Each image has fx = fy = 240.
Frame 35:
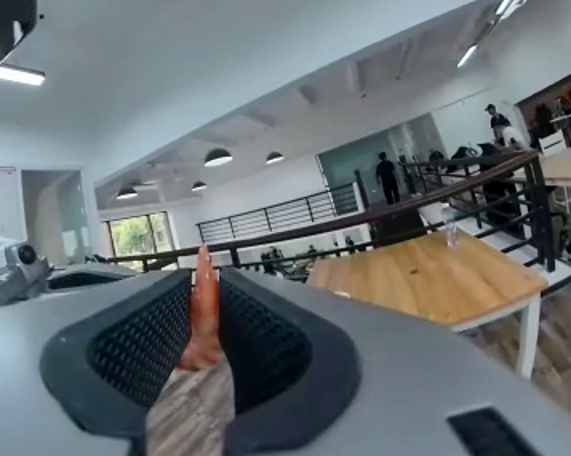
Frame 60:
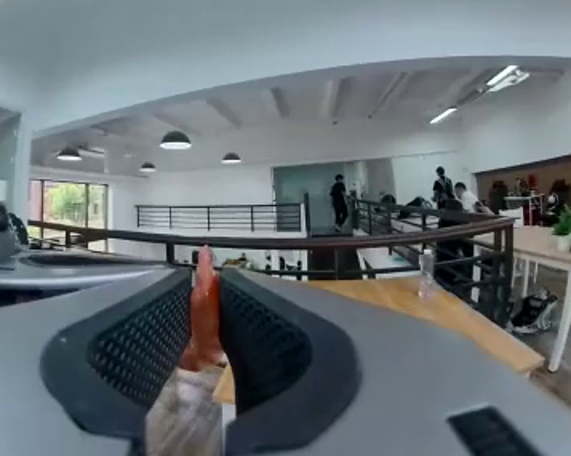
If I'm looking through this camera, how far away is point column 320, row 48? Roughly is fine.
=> Roughly 1.4 m.
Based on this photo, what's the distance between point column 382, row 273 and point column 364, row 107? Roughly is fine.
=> Best guess: 5.3 m.
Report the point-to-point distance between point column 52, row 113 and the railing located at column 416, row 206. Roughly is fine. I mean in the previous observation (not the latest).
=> About 4.1 m.
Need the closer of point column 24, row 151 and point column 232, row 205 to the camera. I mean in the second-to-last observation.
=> Should be point column 24, row 151.
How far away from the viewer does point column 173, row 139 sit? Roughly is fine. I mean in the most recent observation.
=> Approximately 3.0 m.
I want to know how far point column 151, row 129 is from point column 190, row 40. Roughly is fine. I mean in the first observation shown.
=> I'd say 1.1 m.
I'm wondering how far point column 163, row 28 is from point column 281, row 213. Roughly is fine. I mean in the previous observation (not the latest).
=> That's roughly 5.9 m.
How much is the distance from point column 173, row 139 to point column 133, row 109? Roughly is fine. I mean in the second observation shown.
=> They're about 1.5 m apart.
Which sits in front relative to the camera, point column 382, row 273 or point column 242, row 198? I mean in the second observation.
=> That's point column 382, row 273.
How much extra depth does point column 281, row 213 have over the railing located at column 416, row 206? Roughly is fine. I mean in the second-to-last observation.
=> Something like 5.7 m.
